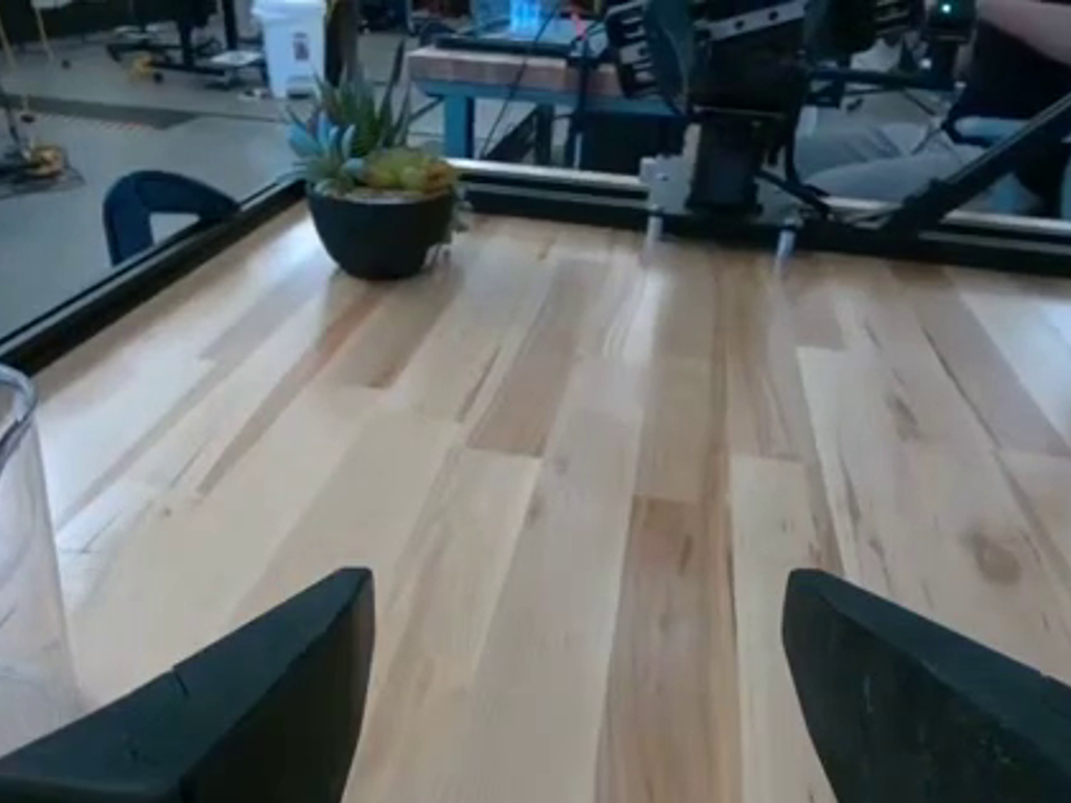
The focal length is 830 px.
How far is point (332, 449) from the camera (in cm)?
39.1
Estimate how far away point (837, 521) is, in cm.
36.2
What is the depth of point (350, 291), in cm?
56.2
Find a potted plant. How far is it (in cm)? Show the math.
Pixel: (383, 187)
Edges: (340, 83), (413, 273)
Size in pixels = sqrt((413 - 340)^2 + (273 - 83)^2) = 204 px
Physical size ≈ 13.1 cm
Depth = focal length * physical size / size in pixels = 830 * 13.1 / 204 = 53.3 cm
